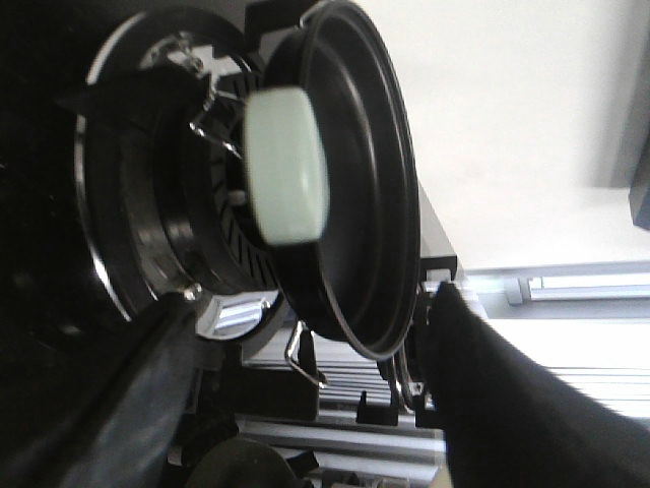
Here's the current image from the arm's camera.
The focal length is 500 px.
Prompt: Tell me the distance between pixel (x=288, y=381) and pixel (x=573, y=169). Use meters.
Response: approximately 0.663 m

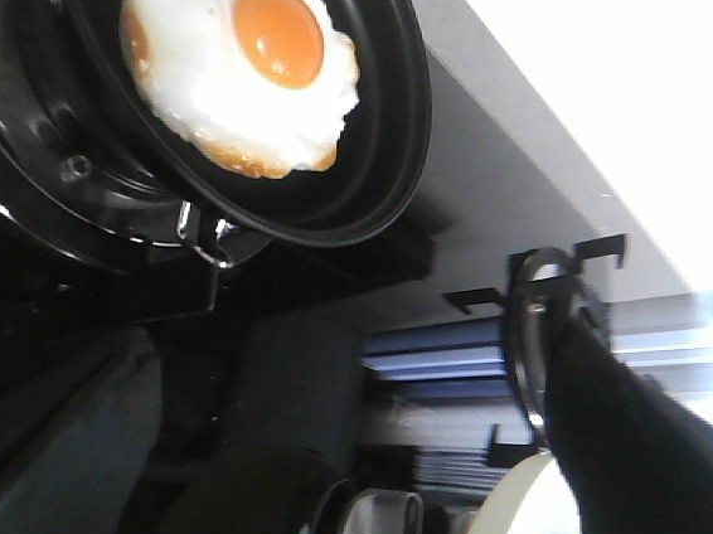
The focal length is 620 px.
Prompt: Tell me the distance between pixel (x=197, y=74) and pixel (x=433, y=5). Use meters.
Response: approximately 0.357 m

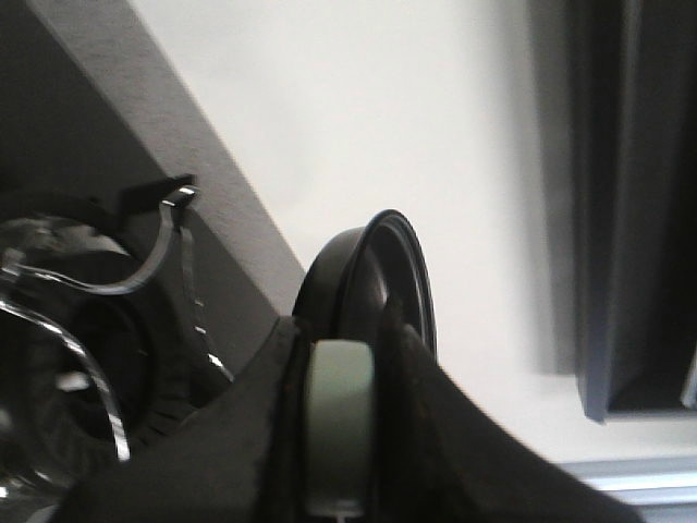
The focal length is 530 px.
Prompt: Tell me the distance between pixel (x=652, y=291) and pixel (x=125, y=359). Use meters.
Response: approximately 0.532 m

